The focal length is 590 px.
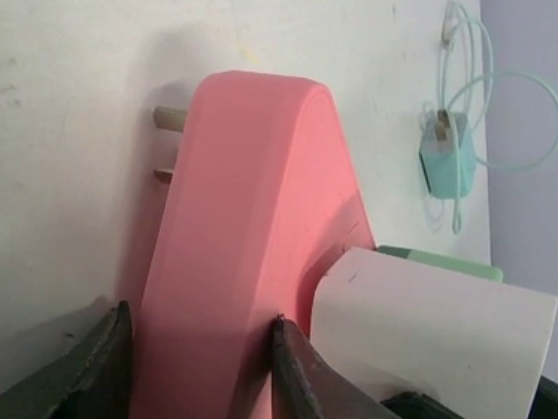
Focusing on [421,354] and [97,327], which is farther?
[421,354]

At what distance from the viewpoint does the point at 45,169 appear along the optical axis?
0.131 meters

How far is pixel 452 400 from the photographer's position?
15.4 centimetres

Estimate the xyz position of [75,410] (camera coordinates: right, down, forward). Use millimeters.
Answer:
(-30, 30, 83)

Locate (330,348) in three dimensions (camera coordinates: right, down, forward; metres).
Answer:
(0.014, 0.039, 0.161)

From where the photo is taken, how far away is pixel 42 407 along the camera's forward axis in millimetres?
81

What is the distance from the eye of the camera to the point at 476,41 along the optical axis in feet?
1.879

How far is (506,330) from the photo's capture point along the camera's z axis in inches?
5.72

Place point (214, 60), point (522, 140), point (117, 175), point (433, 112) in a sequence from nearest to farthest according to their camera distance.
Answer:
point (117, 175), point (214, 60), point (433, 112), point (522, 140)

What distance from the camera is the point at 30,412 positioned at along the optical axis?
0.258ft

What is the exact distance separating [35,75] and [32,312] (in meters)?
0.053

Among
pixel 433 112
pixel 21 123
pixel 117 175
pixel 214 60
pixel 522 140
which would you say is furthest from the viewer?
pixel 522 140

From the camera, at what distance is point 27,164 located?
126 millimetres

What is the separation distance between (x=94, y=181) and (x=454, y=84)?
0.403 m

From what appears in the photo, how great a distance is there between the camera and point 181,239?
13.1cm

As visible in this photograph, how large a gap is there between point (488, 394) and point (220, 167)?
8.9cm

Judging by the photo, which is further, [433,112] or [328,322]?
[433,112]

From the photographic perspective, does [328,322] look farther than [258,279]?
Yes

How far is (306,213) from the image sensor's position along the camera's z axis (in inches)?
5.78

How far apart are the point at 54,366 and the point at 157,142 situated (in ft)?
0.266

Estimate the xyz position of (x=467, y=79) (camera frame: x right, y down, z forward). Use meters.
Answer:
(0.163, -0.112, 0.535)

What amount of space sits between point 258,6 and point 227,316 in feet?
0.430
